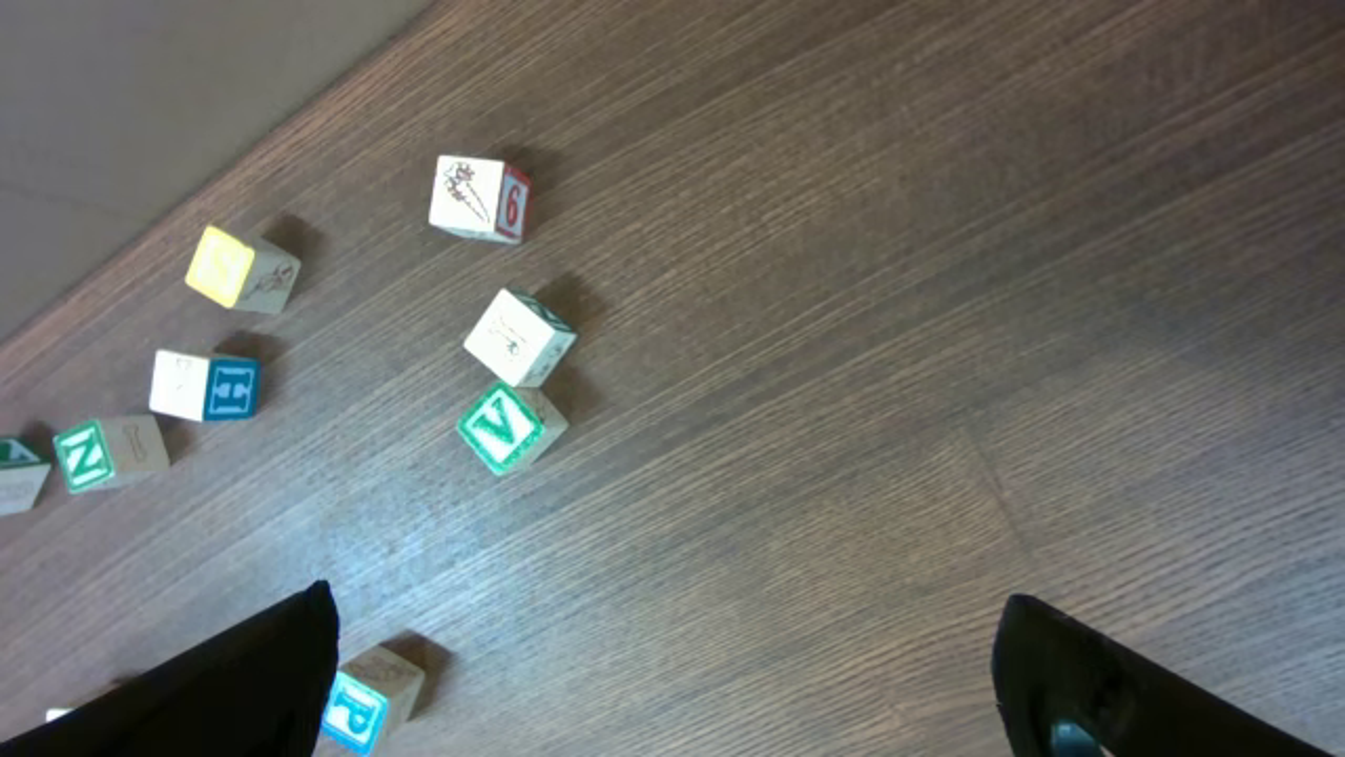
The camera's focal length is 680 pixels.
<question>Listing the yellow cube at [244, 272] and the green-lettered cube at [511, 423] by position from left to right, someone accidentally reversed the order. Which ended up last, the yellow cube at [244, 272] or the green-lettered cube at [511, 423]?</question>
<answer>the yellow cube</answer>
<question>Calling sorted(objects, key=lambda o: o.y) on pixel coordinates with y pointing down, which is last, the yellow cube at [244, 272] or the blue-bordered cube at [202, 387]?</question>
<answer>the blue-bordered cube</answer>
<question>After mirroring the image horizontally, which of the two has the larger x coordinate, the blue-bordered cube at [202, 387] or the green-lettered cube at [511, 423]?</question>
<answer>the blue-bordered cube</answer>
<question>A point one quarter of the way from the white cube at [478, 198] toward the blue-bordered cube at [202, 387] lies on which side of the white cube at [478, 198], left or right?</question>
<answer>left</answer>
